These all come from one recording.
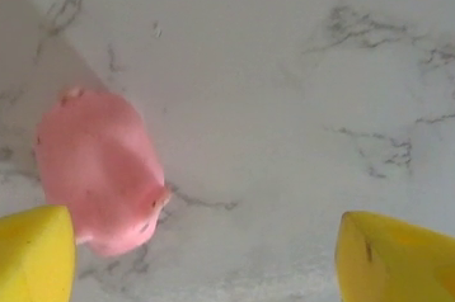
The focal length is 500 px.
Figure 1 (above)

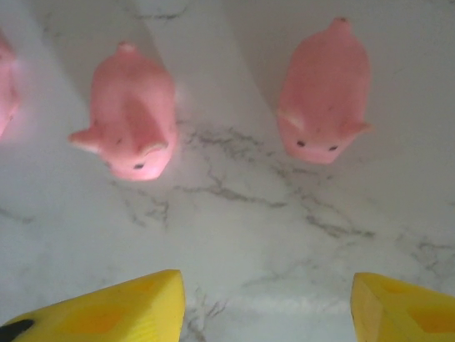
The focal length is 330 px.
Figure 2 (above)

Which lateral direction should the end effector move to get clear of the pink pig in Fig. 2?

left

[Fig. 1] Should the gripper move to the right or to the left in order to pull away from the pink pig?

right

